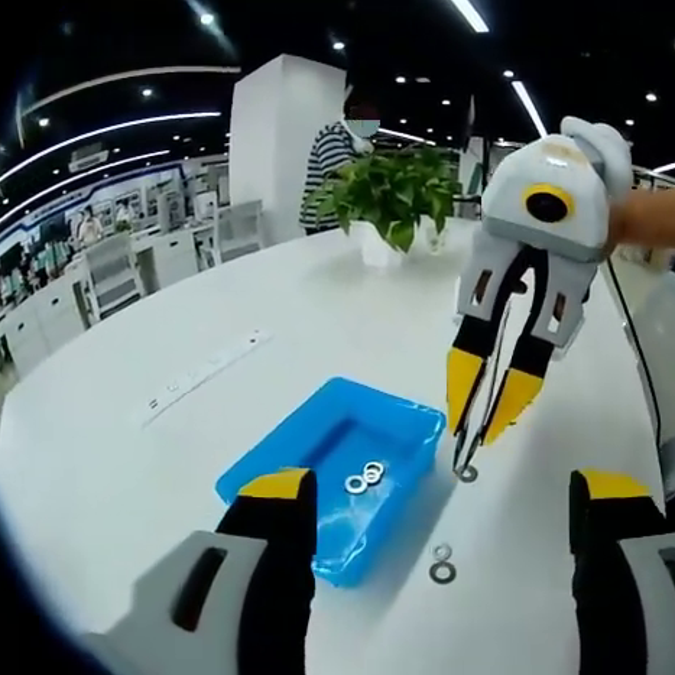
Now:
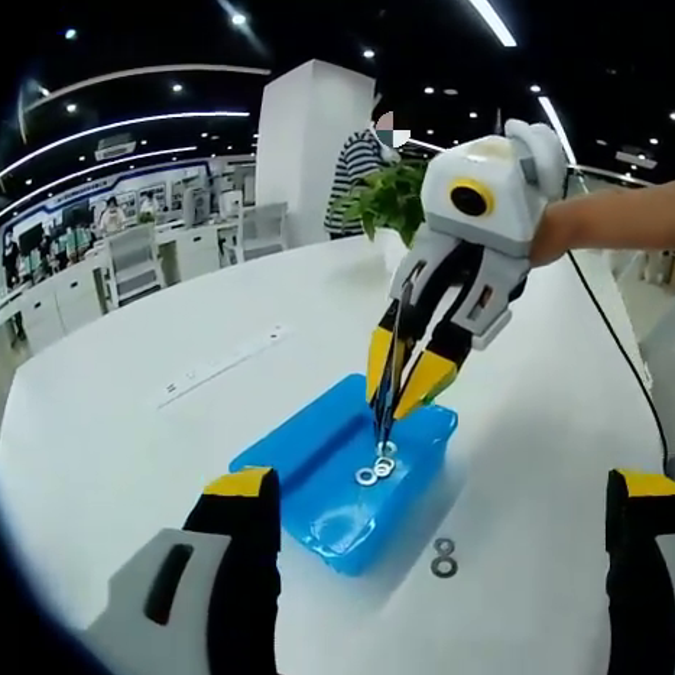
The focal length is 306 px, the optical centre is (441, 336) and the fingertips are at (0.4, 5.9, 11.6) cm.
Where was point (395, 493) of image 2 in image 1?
[388, 500]
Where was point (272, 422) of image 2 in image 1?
[259, 433]
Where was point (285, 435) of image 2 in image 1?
[272, 446]
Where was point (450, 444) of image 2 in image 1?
[439, 445]
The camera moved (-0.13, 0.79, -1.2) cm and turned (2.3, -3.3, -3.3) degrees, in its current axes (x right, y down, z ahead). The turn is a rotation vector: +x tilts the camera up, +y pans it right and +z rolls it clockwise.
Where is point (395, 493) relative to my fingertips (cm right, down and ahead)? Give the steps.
Same point in image 1: (388, 500)
Lens distortion: too large to triangulate
Estimated depth ≈ 18.5 cm
Right of the camera ≈ -3.1 cm
Down from the camera ≈ 10.6 cm
Offset = (right, down, depth) - fingertips = (-3.1, 10.6, 18.5) - (0.4, 5.9, 11.6) = (-3.5, 4.7, 6.9) cm
Between the fingers? no
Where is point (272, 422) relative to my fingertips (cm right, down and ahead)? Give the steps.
Same point in image 1: (259, 433)
Lens distortion: too large to triangulate
Estimated depth ≈ 29.1 cm
Right of the camera ≈ -18.6 cm
Down from the camera ≈ 9.5 cm
Offset = (right, down, depth) - fingertips = (-18.6, 9.5, 29.1) - (0.4, 5.9, 11.6) = (-19.0, 3.6, 17.5) cm
Between the fingers? no
